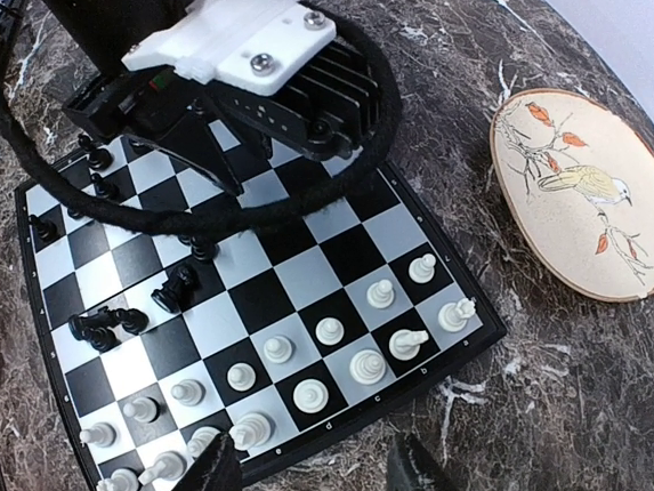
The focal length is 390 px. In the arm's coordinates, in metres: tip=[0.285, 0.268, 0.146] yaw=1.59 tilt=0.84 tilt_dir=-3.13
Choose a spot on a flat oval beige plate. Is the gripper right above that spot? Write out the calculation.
Flat oval beige plate: at (643, 161)
Spot straight below the gripper: (311, 428)
Gap right in the image ≈ 0.306 m
Gap up in the image ≈ 0.192 m
Image right, in the arm's axes = (cos(yaw), sin(yaw)) = (cos(1.59), sin(1.59)) = (-0.019, 1.000)
Image up, in the arm's axes = (-sin(yaw), cos(yaw)) = (-1.000, -0.019)
Move = gap right × image right + gap up × image up = 0.306 × (-0.019, 1.000) + 0.192 × (-1.000, -0.019) = (-0.198, 0.302) m
Target = tip + move = (0.285, 0.268) + (-0.198, 0.302) = (0.087, 0.570) m
Distance to move = √((-0.198)² + 0.302²) = 0.361 m
Lined up (within 0.02 m)? 0.361 ≥ 0.02, so no
